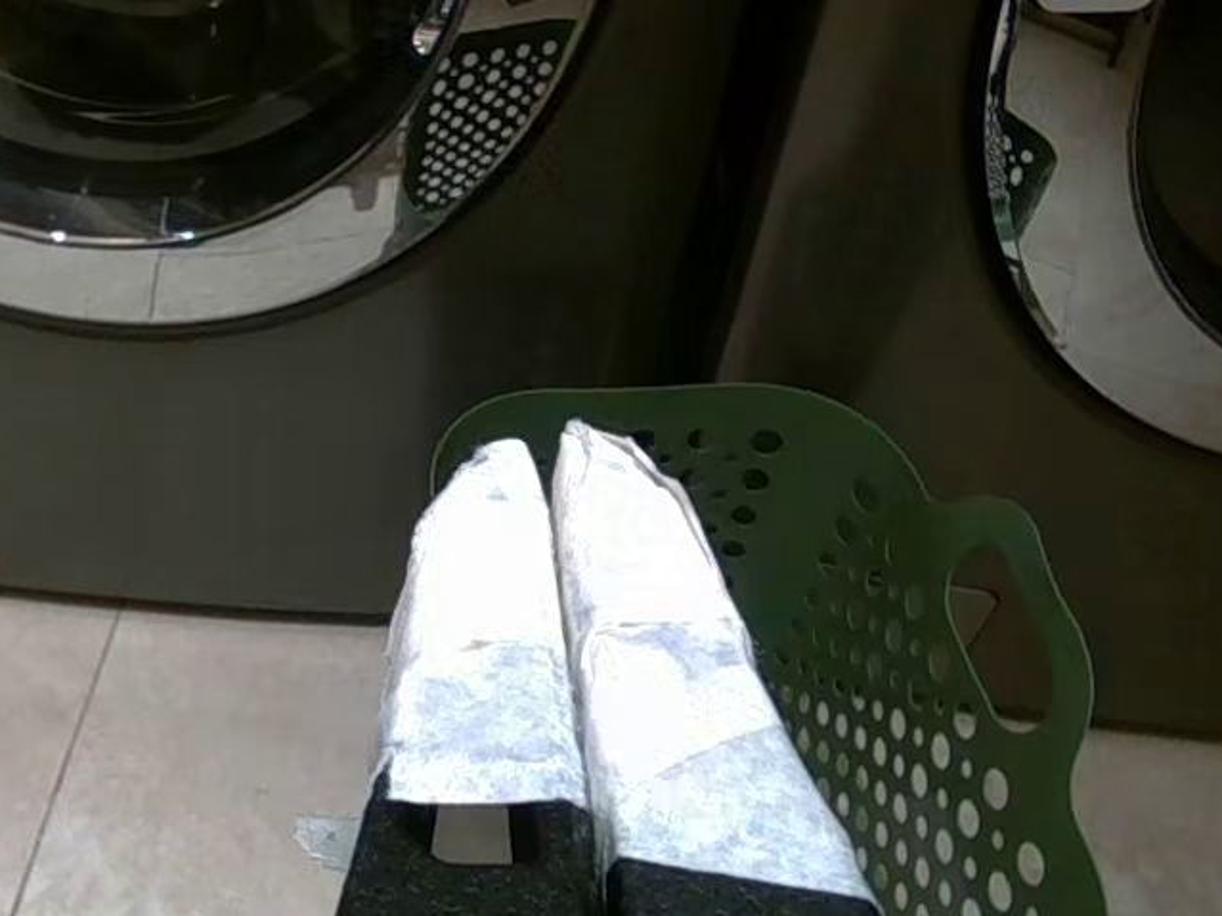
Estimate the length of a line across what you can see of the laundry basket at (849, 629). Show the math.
True span: about 36.4 cm
Edge pixels: (630, 390), (1105, 909)
Apparent span = sqrt((1105 - 630)^2 + (909 - 390)^2) = 704 px
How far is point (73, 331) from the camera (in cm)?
76.6
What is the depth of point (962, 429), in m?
0.76
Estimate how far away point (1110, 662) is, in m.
0.90
